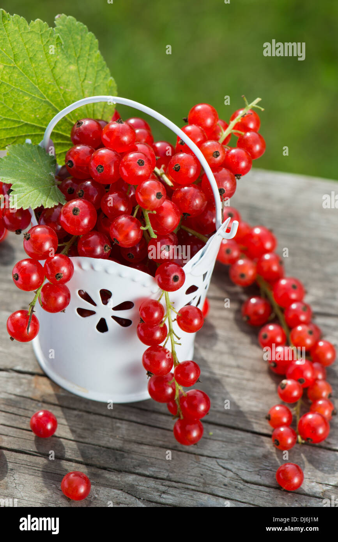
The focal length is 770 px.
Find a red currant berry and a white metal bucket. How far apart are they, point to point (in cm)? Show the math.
Red currant berry: at (105, 166), depth ≈ 20.2 cm
White metal bucket: at (128, 289), depth ≈ 21.1 cm
Difference across the image ≈ 3.3 cm
Depth difference = 21.1 − 20.2 = 0.9 cm
Total distance = √(difference across the image² + depth difference²) = √(3.3² + 0.9²) = 3.4 cm
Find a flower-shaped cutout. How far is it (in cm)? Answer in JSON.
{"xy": [104, 311], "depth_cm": 21.6}
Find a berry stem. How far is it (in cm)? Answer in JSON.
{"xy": [239, 118], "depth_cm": 21.6}
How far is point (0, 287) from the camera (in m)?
0.269
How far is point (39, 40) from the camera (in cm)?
21.5
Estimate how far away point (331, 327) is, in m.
0.275
